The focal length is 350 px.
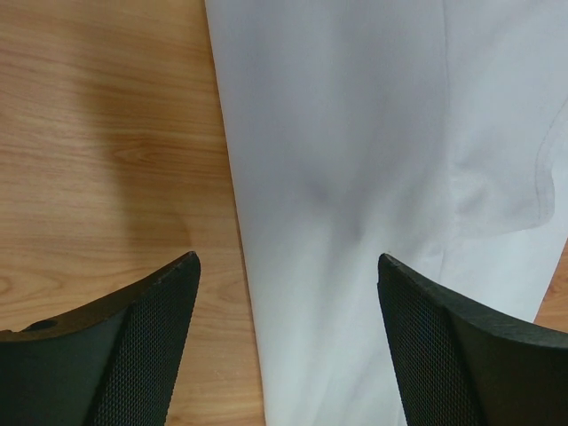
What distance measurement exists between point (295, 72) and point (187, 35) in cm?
4.2

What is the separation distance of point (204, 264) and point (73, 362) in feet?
0.337

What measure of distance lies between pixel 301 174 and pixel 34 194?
106mm

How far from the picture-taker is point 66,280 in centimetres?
14.7

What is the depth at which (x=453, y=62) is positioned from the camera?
15.4 centimetres

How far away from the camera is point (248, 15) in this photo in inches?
4.80

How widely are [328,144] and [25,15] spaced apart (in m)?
0.114

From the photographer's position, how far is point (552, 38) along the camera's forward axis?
164mm

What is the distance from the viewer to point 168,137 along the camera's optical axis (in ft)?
0.438

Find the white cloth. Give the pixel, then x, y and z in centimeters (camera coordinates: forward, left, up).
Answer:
(355, 177), at (16.7, -3.2, 1.8)

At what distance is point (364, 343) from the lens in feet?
0.737

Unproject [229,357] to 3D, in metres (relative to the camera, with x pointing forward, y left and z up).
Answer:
(0.197, 0.035, -0.081)

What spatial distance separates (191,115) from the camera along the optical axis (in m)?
0.133

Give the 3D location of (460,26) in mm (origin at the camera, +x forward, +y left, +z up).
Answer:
(147, -73, 81)

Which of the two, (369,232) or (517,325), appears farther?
(369,232)

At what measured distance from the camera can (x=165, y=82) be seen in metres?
0.125

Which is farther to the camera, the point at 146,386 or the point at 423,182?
the point at 423,182

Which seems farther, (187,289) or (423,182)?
(423,182)
